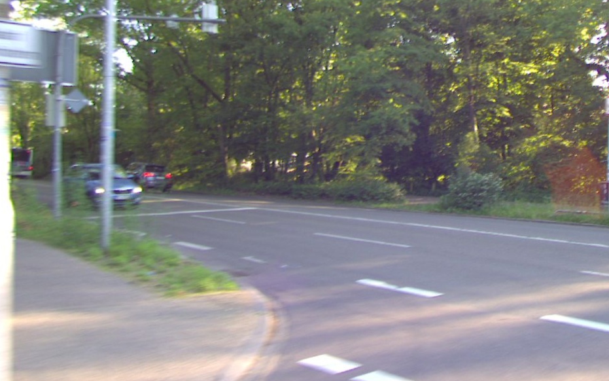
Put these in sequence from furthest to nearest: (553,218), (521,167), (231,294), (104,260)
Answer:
(521,167)
(553,218)
(104,260)
(231,294)

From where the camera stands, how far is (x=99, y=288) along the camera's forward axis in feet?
25.6

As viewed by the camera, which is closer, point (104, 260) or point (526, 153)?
point (104, 260)

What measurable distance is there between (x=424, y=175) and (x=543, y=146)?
29.1 feet

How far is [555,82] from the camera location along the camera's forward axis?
105ft

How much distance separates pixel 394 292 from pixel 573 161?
2464cm

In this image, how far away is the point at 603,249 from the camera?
11464 millimetres

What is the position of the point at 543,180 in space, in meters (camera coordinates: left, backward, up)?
(-11.96, -31.41, 0.49)

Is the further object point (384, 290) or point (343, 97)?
point (343, 97)

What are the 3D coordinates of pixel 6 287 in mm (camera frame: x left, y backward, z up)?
(3184, -7417, -1010)

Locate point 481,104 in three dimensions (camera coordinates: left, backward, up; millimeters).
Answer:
(-10053, -35955, 4706)

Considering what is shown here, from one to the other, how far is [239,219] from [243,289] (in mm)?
10158

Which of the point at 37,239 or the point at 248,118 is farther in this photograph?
the point at 248,118

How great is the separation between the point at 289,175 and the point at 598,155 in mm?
15689

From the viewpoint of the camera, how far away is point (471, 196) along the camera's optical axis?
2403cm

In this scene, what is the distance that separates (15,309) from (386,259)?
585 cm

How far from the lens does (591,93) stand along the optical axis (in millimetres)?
28009

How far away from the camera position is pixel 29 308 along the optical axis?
675 centimetres

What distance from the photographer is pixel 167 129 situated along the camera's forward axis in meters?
45.9

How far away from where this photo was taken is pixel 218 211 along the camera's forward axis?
2138cm

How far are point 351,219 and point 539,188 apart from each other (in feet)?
54.2

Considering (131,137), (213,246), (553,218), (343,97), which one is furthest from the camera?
(131,137)

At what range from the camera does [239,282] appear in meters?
8.60
